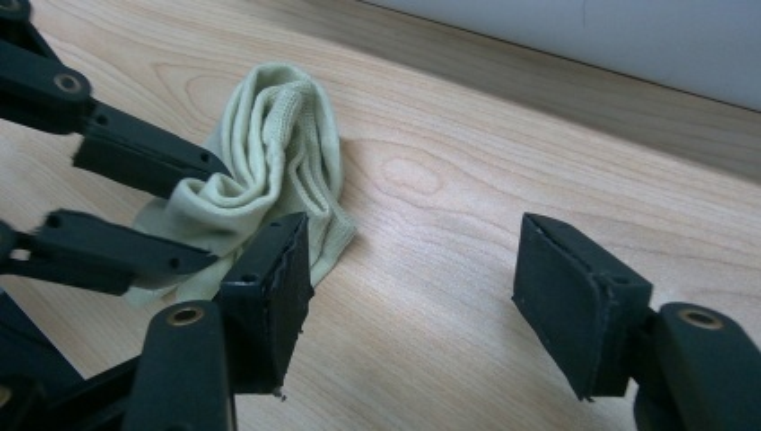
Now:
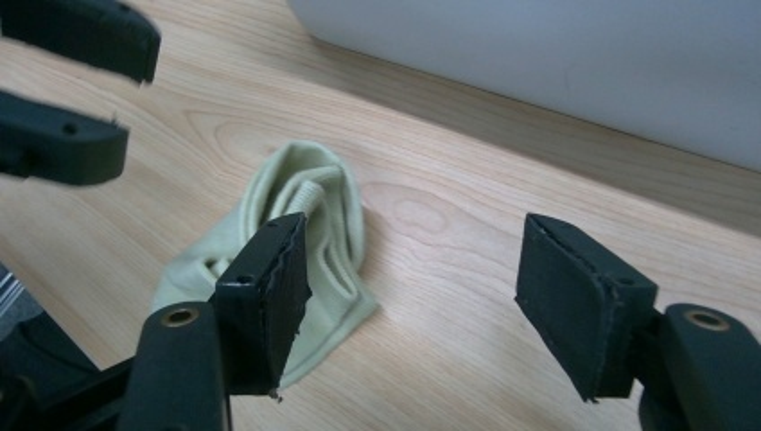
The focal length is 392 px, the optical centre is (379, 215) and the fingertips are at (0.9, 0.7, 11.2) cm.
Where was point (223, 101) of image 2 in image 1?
[195, 53]
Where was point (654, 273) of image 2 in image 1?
[678, 238]
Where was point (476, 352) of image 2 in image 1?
[472, 327]
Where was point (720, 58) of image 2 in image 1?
out of view
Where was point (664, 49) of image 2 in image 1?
out of view
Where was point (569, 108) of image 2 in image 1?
[583, 53]
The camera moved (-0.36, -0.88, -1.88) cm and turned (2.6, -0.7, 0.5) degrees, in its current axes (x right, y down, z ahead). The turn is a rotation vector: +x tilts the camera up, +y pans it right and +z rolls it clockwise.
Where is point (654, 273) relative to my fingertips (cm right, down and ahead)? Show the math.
In image 1: (678, 238)
Lens distortion: small
Corrected for the turn = (678, 238) rotated by (-2.6, 0.7, -0.5) degrees = (687, 254)
Parallax in x = 687 − 654 = 33 px
Pixels from centre = 687 − 379 = 308 px
Depth = (focal length × move right − pixels from centre × move ahead) / parallax = (392 × (-0.36) − 308 × (-1.88)) / 33 = (-141.12 − (-579.04)) / 33 = 437.92 / 33 = 13.3 cm
Right of the camera = (x − centre x) × depth / focal length = (654 − 379) × 13.3 / 392 = 9.3 cm
Down from the camera = (y − centre y) × depth / focal length = (273 − 215) × 13.3 / 392 = 2.0 cm
Offset = (right, down, depth) − fingertips = (9.3, 2.0, 13.3) − (0.9, 0.7, 11.2) = (8.4, 1.3, 2.1) cm
Between the fingers? no
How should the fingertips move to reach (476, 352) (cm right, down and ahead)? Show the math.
In image 1: (472, 327)
Lens distortion: small
Corrected for the turn = (472, 327) rotated by (-2.6, 0.7, -0.5) degrees = (480, 346)
Parallax in y = 346 − 352 = -6 px, too small to triangulate
Depth by eye ≈ 14.1 cm
Right of the camera = (x − centre x) × depth / focal length = (476 − 379) × 14.1 / 392 = 3.5 cm
Down from the camera = (y − centre y) × depth / focal length = (352 − 215) × 14.1 / 392 = 4.9 cm
Offset = (right, down, depth) − fingertips = (3.5, 4.9, 14.1) − (0.9, 0.7, 11.2) = (2.6, 4.2, 2.9) cm
Between the fingers? no
